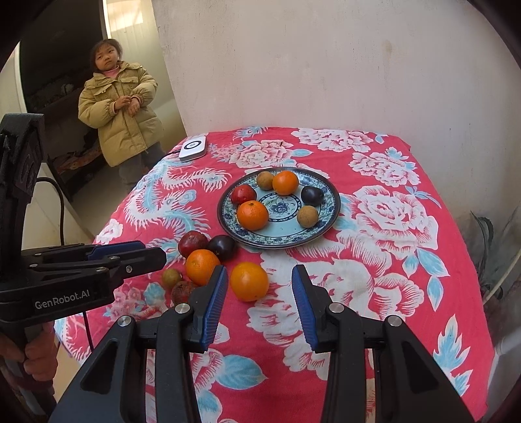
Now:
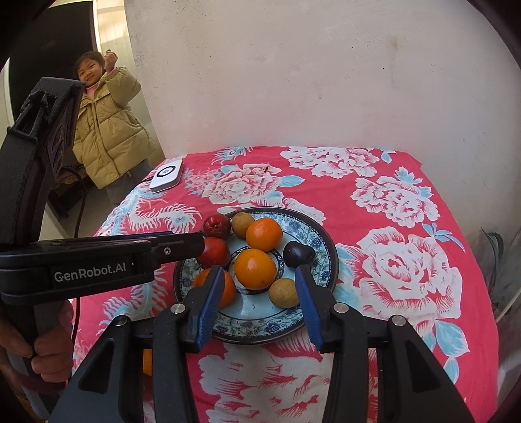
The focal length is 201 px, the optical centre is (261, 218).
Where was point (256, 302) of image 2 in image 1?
[283, 226]
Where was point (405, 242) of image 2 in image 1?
[390, 196]
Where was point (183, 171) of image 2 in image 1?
[207, 145]
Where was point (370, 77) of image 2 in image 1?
[367, 74]
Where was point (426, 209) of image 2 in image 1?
[409, 177]
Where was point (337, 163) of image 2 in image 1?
[338, 142]
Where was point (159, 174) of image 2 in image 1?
[186, 147]
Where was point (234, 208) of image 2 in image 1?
[258, 169]
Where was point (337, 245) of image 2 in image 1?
[339, 192]
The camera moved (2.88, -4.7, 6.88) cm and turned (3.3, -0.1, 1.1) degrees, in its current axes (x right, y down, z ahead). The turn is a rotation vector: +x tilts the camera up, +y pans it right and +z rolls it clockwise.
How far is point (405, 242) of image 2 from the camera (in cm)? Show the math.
Match in image 1: (390, 196)
Lens distortion: too large to triangulate
Depth: about 17.0 cm
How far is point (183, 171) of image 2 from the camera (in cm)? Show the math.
Match in image 1: (207, 145)
Lens distortion: too large to triangulate
Depth: about 37.1 cm
